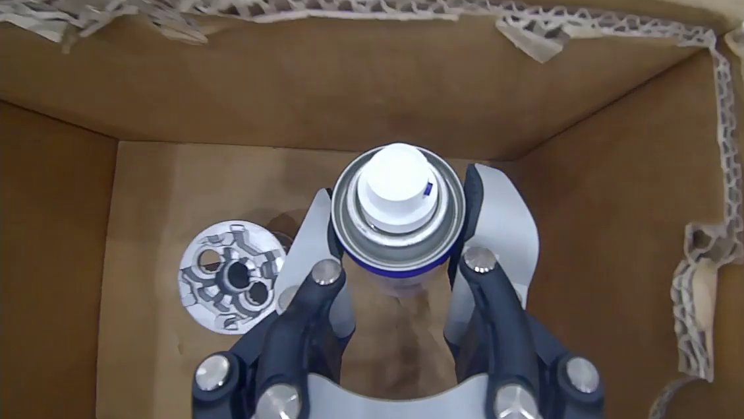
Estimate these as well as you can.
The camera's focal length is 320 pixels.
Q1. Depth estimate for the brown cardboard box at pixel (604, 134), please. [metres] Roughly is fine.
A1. Depth: 0.13 m.

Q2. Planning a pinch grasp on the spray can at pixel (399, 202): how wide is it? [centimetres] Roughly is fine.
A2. 4 cm, roughly.

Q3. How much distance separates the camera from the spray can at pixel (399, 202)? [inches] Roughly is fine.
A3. I'd estimate 3 in.

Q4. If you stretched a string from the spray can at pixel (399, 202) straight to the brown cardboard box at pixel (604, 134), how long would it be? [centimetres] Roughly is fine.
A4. My estimate is 10 cm.

